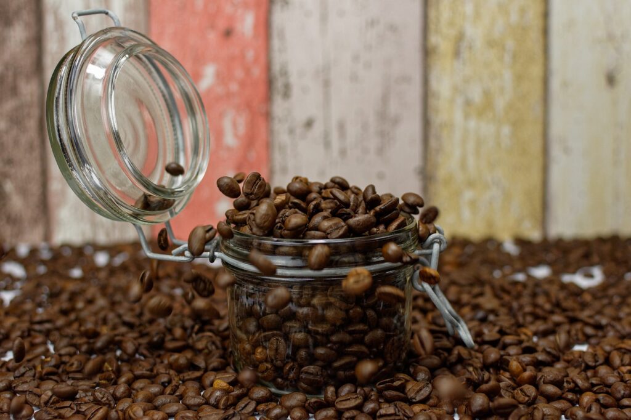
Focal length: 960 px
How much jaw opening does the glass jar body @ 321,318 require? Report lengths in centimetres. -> 7.1 cm.
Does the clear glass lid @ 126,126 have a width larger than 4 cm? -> Yes.
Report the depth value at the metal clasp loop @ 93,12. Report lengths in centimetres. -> 41.0 cm.
